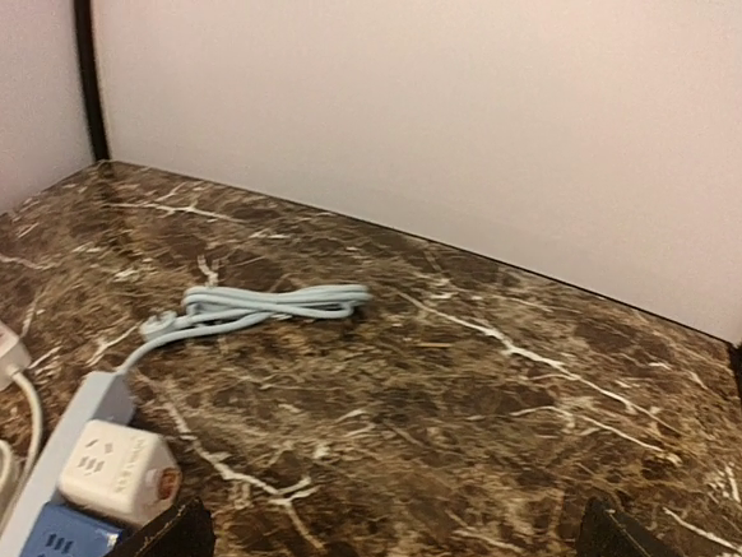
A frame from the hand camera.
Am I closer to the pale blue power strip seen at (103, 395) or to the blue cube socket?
The blue cube socket
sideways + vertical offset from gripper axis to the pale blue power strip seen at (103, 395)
Left 8.1 inches, then down 3.1 inches
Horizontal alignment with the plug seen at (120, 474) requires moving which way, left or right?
Left
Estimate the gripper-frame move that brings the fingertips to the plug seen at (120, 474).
Left 6.3 inches, then down 3.6 inches, then forward 3.3 inches
